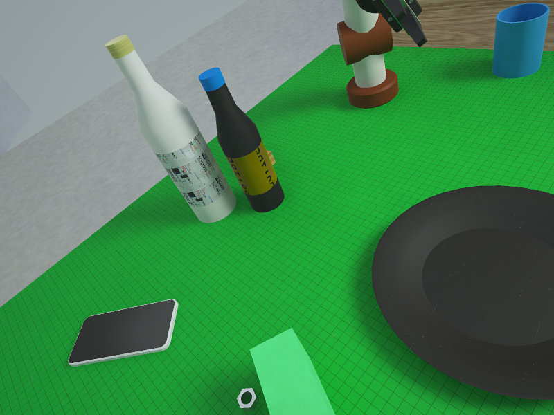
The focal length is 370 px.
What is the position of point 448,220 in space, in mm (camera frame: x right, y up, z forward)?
(218, -16, 467)

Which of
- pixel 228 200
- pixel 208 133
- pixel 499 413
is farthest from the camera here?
pixel 208 133

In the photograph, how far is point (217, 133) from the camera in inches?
20.53

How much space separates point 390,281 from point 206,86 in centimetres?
33.1

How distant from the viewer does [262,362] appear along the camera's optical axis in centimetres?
34.3

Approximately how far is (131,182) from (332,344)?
2545 millimetres

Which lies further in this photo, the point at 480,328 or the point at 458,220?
the point at 458,220

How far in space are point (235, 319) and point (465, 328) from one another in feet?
0.88

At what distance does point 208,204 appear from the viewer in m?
0.60

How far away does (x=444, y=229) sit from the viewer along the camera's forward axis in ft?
1.51

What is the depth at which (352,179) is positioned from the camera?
593 millimetres

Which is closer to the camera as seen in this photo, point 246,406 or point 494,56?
point 246,406

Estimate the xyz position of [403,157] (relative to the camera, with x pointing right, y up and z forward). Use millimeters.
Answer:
(204, 81, 592)

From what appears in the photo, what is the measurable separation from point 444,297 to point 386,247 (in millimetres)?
85

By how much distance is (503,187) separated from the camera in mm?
458

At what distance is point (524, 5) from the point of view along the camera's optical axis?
0.62 m

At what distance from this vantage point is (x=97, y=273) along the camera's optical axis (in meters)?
0.63
